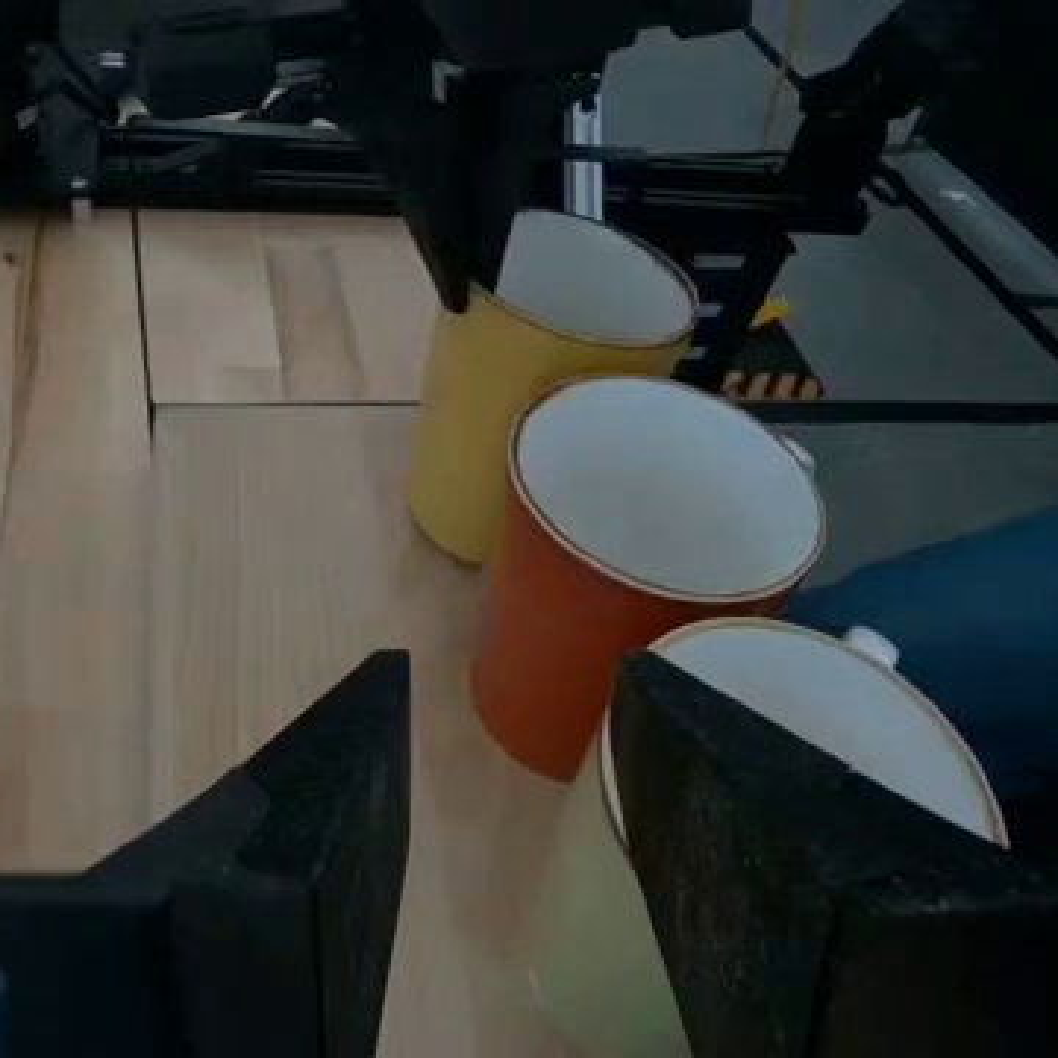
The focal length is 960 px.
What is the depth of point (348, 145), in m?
0.646
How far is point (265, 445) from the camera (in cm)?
43.3
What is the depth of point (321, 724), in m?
0.084
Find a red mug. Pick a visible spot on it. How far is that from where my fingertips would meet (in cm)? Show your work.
Where the fingertips would meet: at (530, 706), depth ≈ 11.0 cm
Red mug: at (656, 559), depth ≈ 26.4 cm
Forward = object depth - fingertip depth = 26.4 - 11.0 = 15.4 cm
Right of the fingertips ≈ 4.9 cm
Down from the fingertips ≈ -1.3 cm
Straight-line distance = sqrt(forward^2 + right^2 + down^2) = sqrt(15.4^2 + 4.9^2 + (-1.3)^2) = 16.2 cm
